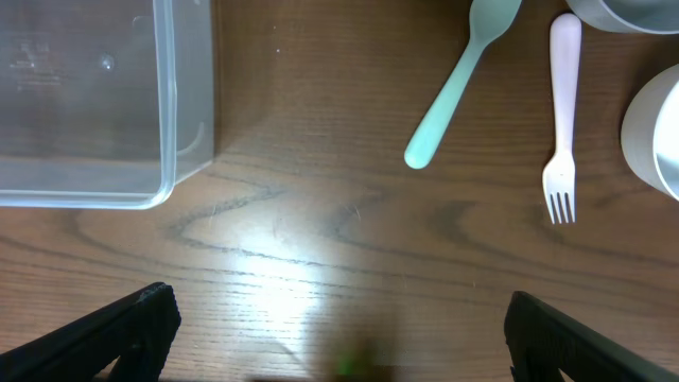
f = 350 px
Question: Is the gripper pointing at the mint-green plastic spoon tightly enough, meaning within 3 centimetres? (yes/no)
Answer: no

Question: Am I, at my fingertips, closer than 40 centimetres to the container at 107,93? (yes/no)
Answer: yes

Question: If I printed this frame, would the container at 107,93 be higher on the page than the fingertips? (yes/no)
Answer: yes

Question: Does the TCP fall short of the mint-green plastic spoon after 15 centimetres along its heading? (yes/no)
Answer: yes

